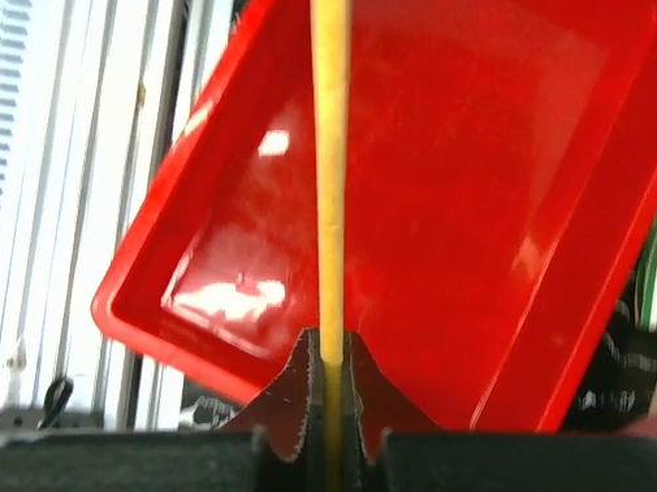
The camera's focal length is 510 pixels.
Point column 193, row 156 sits three hundred thirteen millimetres from the camera.
The distance between the camera and point column 454, row 271 comes out to three hundred ninety millimetres.
Along the camera's viewing axis, point column 474, row 54 is four hundred seven millimetres out.
The picture puts point column 215, row 81 at a depth of three hundred seventeen millimetres.
